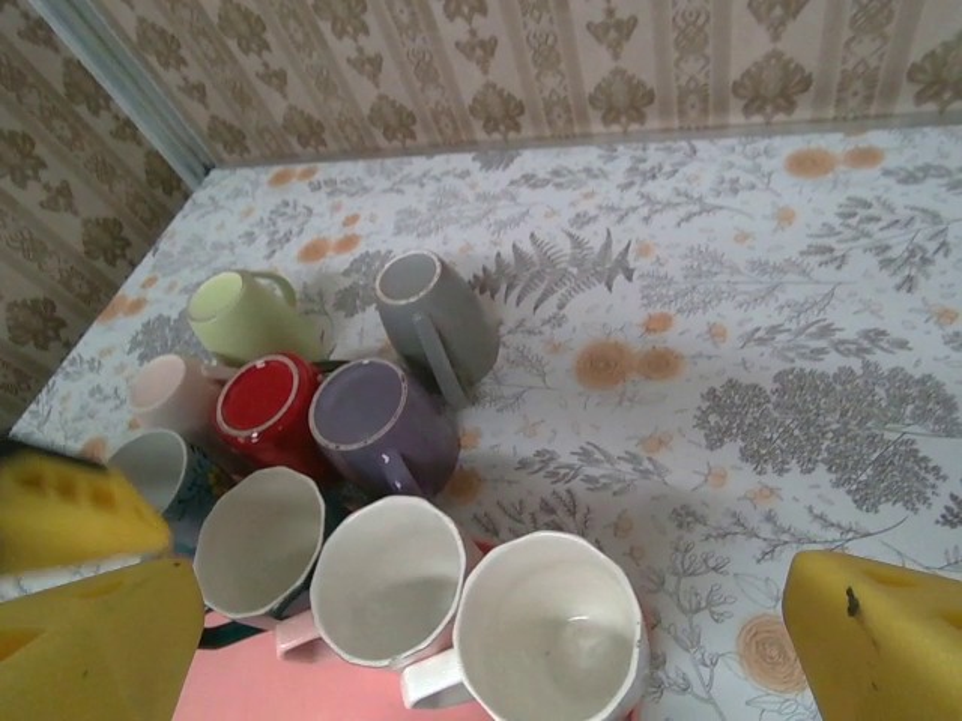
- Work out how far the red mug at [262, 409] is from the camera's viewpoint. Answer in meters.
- The depth is 0.422 meters.
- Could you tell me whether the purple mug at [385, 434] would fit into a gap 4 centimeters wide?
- no
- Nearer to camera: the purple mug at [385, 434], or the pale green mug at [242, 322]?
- It looks like the purple mug is nearer.
